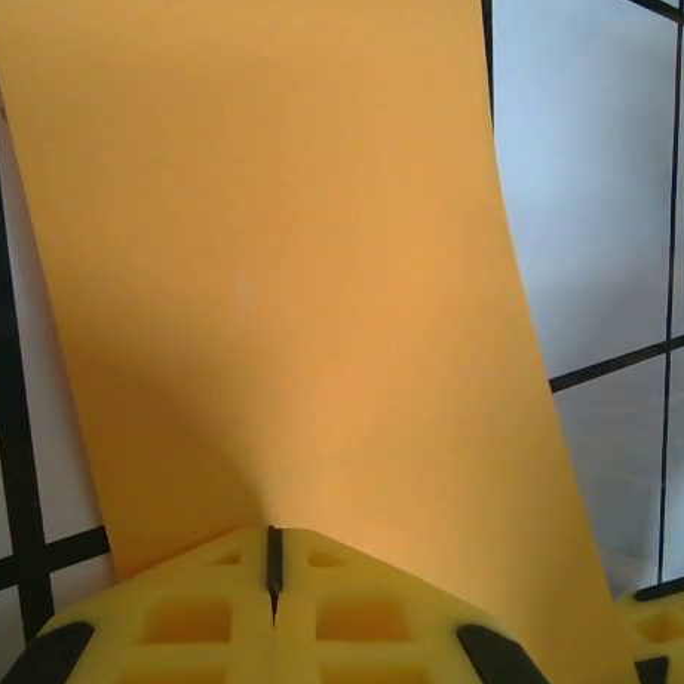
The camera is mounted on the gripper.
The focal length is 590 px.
Question: my fingertips and the paper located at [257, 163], less than 0.044 meters apart? (yes/no)
Answer: No

